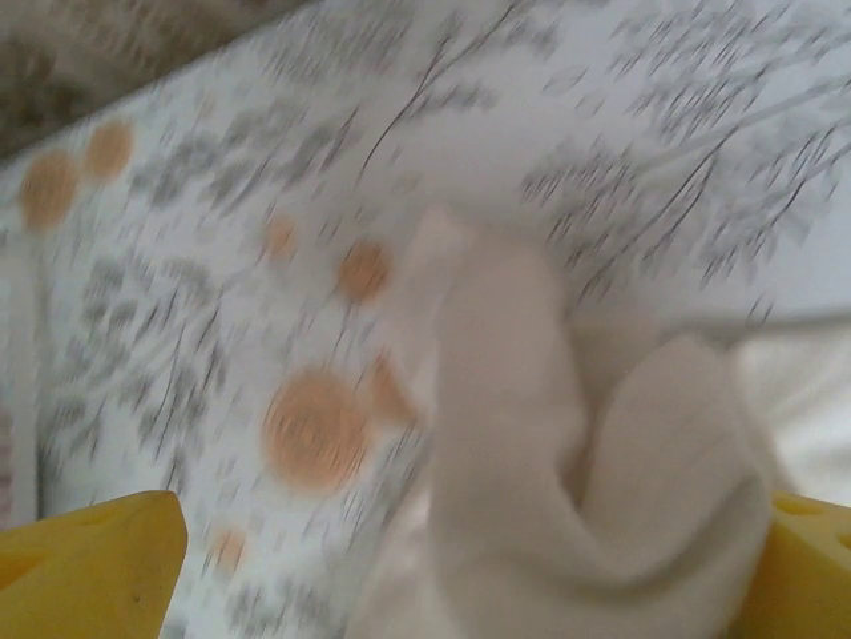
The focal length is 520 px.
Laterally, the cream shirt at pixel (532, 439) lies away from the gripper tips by 23 millimeters to the right.
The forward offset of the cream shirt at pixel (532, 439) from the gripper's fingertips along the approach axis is 31 millimeters.
